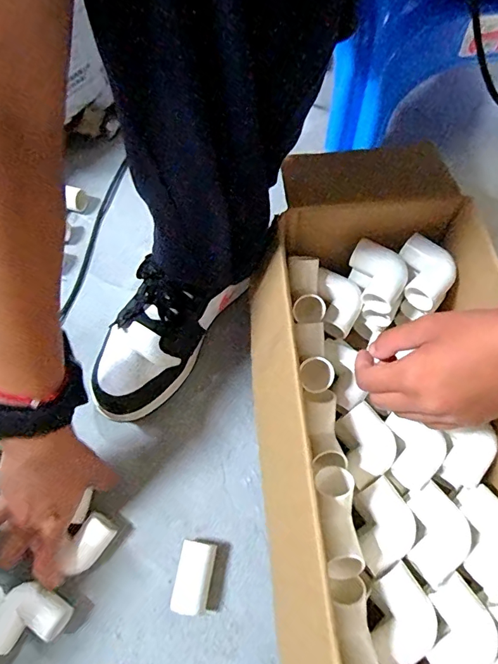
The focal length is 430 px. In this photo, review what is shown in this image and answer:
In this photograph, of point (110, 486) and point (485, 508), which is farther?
point (110, 486)

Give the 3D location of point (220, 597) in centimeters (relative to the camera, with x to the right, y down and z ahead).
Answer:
(-2.5, 23.1, 37.8)

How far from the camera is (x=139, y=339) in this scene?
1.377 ft

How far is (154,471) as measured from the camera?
425 millimetres

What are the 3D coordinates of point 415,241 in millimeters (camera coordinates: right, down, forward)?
(154, -83, 399)

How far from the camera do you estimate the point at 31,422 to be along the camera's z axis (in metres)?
0.30

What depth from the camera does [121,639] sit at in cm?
37.2

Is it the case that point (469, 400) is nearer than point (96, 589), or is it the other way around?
point (469, 400)

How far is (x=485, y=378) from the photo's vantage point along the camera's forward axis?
26.1 centimetres

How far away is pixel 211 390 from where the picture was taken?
0.45m

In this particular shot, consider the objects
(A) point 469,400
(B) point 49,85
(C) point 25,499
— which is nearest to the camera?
(B) point 49,85

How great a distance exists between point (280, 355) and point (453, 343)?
12.3 cm

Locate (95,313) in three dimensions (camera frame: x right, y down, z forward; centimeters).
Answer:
(-17.6, -2.1, 49.8)

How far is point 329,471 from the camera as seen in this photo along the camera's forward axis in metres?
0.32

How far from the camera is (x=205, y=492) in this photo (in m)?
0.42

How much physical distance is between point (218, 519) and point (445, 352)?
0.852 ft

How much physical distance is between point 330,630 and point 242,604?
0.469 ft

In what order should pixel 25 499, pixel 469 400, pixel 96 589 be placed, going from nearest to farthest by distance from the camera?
pixel 469 400, pixel 25 499, pixel 96 589

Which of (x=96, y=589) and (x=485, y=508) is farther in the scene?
(x=96, y=589)

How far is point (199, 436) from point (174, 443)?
0.03 metres

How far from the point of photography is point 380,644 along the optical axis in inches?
12.19

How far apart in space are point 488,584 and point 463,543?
3.2cm

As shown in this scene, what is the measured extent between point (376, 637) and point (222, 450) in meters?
0.20
